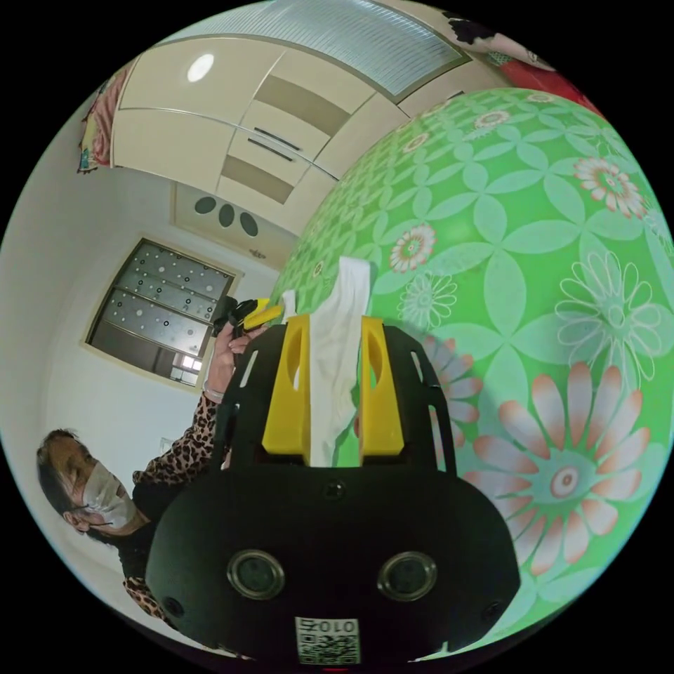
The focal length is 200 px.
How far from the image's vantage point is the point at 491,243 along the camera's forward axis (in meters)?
0.117

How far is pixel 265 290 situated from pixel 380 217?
2309 mm

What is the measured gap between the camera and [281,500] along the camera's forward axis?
4.2 cm

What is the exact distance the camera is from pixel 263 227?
5.667 ft

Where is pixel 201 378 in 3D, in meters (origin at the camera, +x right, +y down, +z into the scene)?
(-1.432, 0.336, 1.742)

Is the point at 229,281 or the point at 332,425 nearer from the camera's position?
the point at 332,425

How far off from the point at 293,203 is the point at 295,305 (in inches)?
31.53

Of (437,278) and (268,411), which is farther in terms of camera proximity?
(437,278)

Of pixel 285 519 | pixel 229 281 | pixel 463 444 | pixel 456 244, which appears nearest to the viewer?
pixel 285 519

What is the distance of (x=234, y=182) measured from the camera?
2.448 ft

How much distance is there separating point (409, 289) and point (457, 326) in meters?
0.067

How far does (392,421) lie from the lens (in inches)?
2.68

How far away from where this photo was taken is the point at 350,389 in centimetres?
20.8

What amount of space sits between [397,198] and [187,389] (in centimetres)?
220.2

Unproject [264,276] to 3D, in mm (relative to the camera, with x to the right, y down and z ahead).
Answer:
(-947, -867, 2313)

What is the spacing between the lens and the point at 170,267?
65.81 inches

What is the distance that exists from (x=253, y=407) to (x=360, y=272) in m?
0.218

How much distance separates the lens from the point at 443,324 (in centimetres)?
14.2

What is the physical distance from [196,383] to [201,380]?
0.065 meters

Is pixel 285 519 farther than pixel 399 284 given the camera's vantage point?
No

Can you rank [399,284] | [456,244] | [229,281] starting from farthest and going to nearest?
[229,281] → [399,284] → [456,244]

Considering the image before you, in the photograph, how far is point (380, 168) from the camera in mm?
337

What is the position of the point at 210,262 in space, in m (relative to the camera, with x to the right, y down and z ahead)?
(-1.543, -0.987, 1.954)
